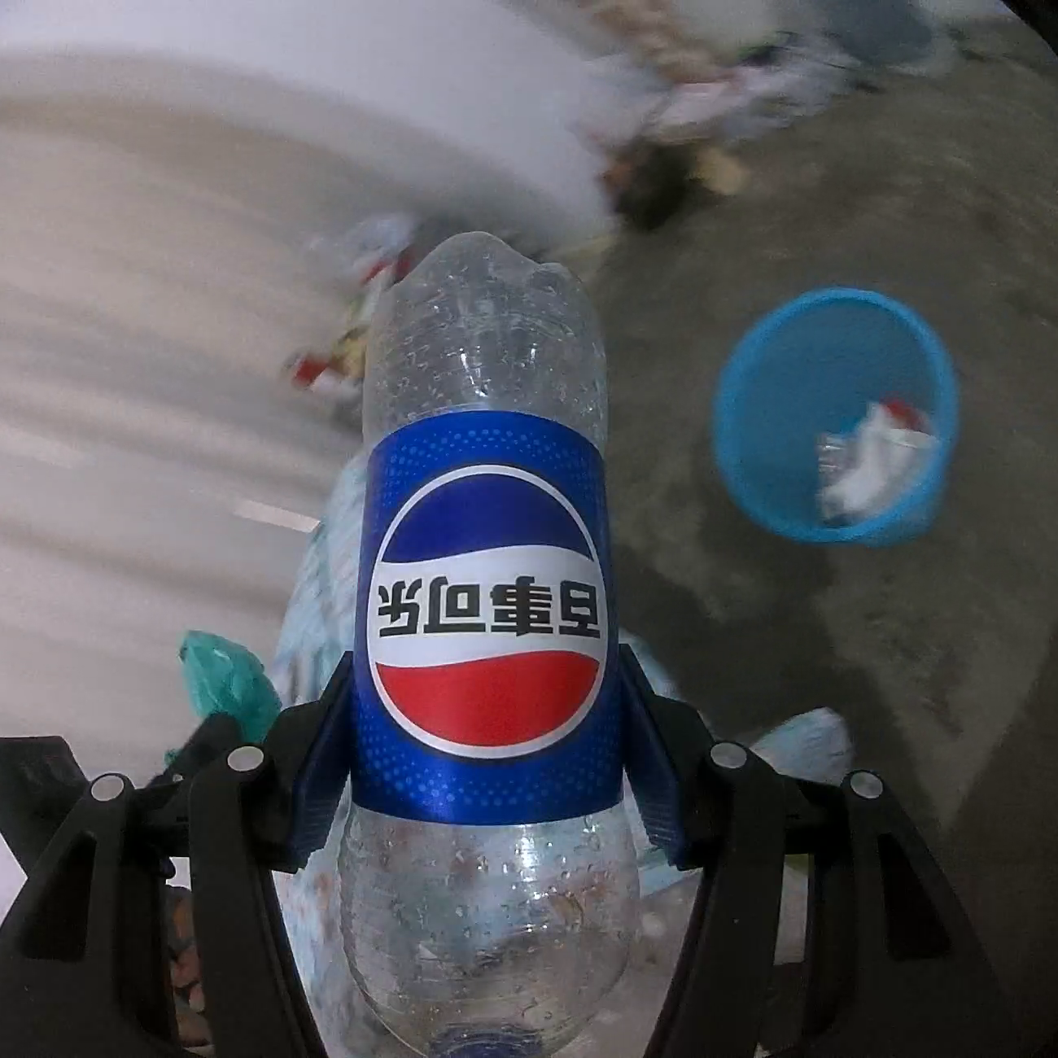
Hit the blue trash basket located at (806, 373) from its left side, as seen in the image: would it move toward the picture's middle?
no
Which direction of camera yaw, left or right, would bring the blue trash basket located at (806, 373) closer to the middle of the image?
right
